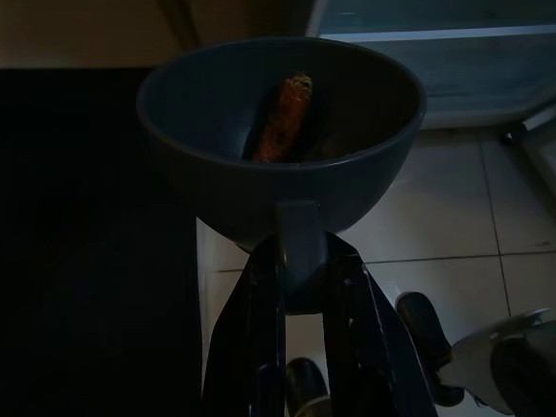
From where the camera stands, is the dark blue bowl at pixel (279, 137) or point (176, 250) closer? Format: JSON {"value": "dark blue bowl at pixel (279, 137)"}
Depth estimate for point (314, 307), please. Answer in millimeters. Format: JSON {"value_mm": 93}
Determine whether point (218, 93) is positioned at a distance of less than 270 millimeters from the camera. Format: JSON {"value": true}
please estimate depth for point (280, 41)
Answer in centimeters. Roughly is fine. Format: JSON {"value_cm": 19}
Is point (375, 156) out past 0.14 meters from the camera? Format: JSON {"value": false}
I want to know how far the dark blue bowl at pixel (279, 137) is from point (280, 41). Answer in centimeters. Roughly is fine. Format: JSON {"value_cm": 5}
